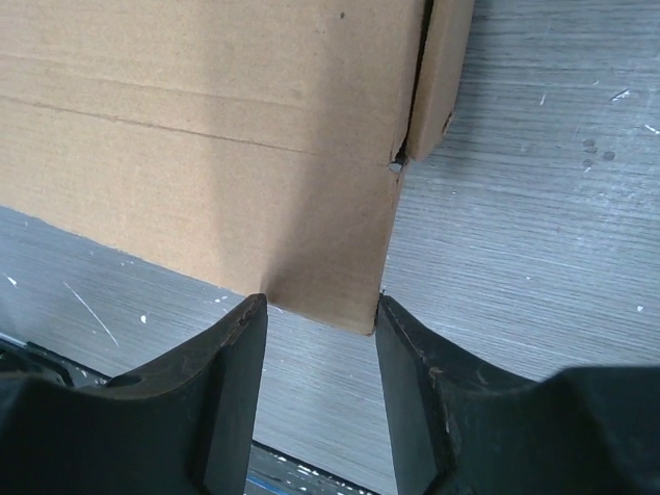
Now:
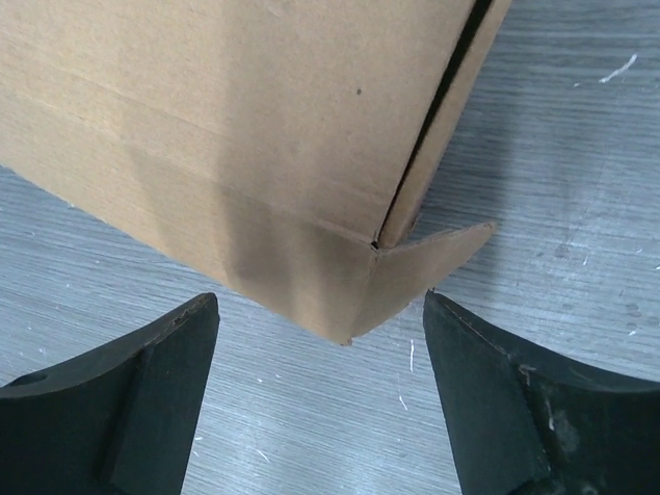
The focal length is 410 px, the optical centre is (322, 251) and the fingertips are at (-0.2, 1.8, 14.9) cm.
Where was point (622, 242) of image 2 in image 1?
[578, 76]
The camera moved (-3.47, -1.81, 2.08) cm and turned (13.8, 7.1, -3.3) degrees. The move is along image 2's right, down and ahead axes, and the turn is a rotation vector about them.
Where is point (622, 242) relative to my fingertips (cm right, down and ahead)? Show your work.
Same point in image 1: (578, 76)
Lens distortion: small
With the camera's turn undone = (578, 76) rotated by (-13.8, -7.1, 3.3) degrees = (505, 202)
Parallax in x = 505 - 622 = -117 px
Pixels from centre = 505 - 322 = 183 px
Depth = (focal length · move right - pixels from centre · move ahead) / parallax = (410 · (-3.47) - 183 · 2.08) / (-117) = (-1422.7 - 380.64) / (-117) = -1803.34 / (-117) = 15.4 cm
Right of the camera = (x - centre x) · depth / focal length = (622 - 322) · 15.4 / 410 = 11.3 cm
Down from the camera = (y - centre y) · depth / focal length = (242 - 251) · 15.4 / 410 = -0.3 cm
From the fingertips = (right, down, depth) - fingertips = (11.3, -0.3, 15.4) - (-0.2, 1.8, 14.9) = (11.5, -2.1, 0.5) cm
If I closed now, would that point be between the fingertips? no
